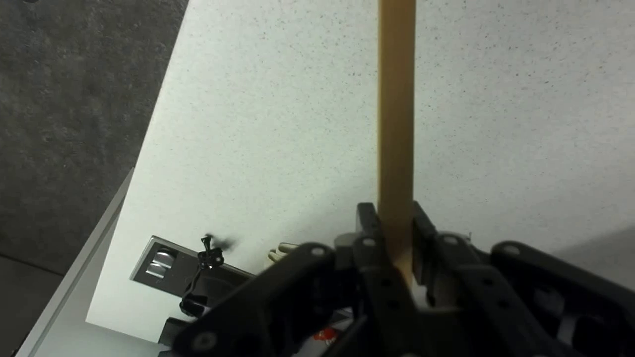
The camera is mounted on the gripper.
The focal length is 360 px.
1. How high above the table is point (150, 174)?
around 0.000 m
